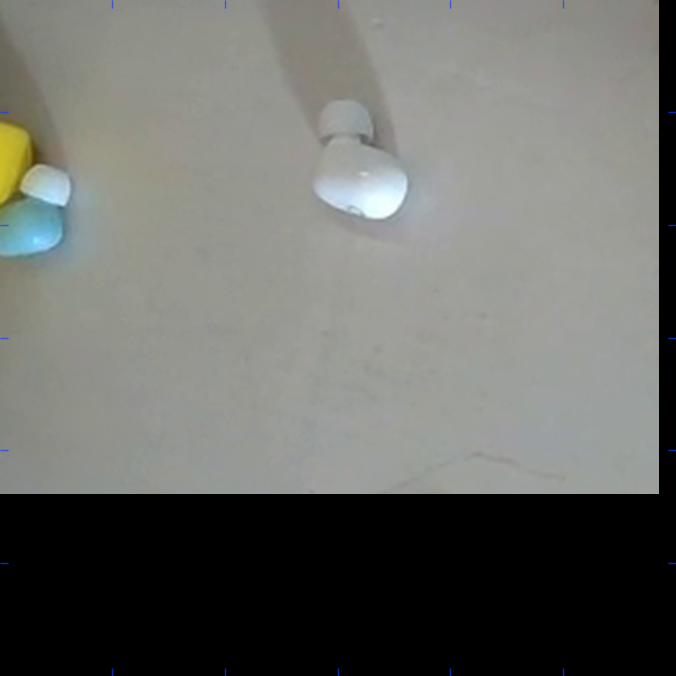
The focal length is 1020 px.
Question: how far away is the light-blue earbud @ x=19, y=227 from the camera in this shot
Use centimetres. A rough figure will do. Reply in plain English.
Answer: 26 cm.

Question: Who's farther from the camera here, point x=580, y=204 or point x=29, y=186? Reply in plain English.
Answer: I'd go with point x=29, y=186.

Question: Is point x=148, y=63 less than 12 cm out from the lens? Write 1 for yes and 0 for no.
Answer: 0

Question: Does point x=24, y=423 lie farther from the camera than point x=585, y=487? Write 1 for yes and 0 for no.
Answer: 1

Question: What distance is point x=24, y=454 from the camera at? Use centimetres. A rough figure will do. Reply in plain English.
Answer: Point x=24, y=454 sits about 28 cm away.

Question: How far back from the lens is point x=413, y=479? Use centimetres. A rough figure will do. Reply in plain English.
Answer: 22 cm or so.

